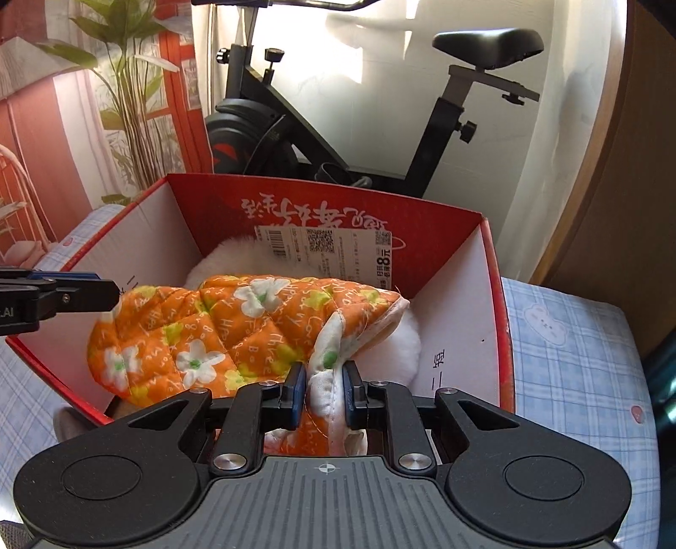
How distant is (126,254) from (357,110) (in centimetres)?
93.3

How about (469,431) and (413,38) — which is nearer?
(469,431)

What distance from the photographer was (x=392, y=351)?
197 millimetres

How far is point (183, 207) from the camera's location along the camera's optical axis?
11.75 inches

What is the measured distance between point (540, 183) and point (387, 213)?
57.2 cm

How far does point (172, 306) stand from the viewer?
0.625ft

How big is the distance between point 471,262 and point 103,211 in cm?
62.4

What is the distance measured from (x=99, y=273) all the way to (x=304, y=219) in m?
0.185

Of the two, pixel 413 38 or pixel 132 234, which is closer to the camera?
pixel 132 234

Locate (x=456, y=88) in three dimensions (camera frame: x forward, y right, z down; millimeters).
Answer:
(516, 284, -439)

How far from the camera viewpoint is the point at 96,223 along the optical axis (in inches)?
18.19

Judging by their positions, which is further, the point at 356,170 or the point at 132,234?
the point at 356,170

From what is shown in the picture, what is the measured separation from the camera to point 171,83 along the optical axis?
58.4 cm

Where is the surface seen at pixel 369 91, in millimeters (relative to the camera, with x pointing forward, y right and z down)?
(851, 149, -654)

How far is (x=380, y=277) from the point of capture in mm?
286

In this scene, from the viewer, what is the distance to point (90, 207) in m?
0.556

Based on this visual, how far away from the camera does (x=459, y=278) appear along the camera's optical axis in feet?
0.724
